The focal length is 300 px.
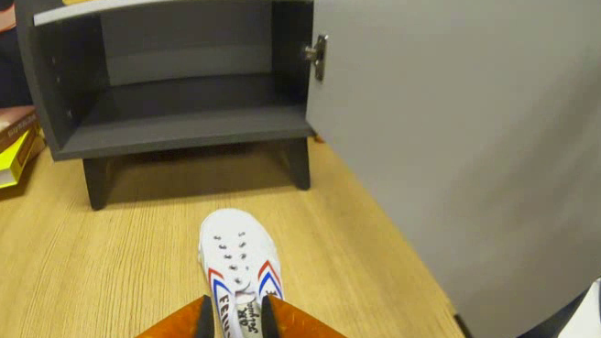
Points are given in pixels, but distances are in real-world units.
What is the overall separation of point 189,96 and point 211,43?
0.525 ft

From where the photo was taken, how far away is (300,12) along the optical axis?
366mm

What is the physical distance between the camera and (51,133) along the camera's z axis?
0.26 meters

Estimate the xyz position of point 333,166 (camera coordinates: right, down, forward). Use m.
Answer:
(0.059, -0.006, 0.519)

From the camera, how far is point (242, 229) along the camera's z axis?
1.009ft

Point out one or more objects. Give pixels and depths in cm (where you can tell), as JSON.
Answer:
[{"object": "light wood-grain bench", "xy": [38, 276], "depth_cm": 23.5}, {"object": "pale grey cabinet door", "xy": [469, 92]}, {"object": "dark grey shoe cabinet", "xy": [185, 19], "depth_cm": 46.9}]

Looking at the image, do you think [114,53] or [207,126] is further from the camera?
[114,53]

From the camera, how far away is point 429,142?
0.628ft

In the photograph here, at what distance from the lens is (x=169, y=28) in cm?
46.7

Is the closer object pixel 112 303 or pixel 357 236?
pixel 112 303

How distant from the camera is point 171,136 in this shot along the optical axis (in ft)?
1.09

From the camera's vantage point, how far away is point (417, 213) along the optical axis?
20.9 centimetres

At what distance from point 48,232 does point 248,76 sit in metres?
0.48

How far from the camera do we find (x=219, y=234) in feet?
0.97

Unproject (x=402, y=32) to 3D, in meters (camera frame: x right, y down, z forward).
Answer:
(0.080, -0.112, 0.190)

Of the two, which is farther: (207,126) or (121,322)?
(207,126)

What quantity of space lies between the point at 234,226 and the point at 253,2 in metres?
0.48

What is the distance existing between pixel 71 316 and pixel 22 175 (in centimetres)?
37.8
